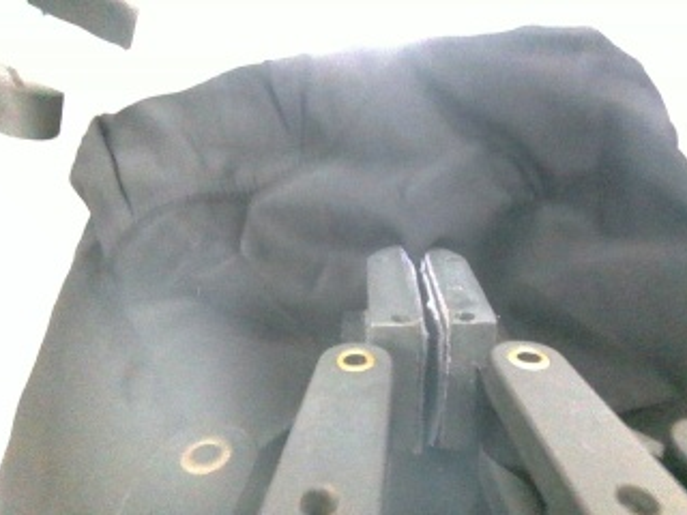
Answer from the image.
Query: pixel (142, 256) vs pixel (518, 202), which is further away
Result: As for pixel (142, 256) and pixel (518, 202), the farther away is pixel (142, 256).
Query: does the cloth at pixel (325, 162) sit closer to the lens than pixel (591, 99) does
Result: No.
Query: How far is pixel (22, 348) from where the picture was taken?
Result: Pixel (22, 348) appears at a camera distance of 6.9 inches.
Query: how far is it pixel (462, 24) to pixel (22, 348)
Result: The direct distance between pixel (462, 24) and pixel (22, 348) works out to 8.8 inches.
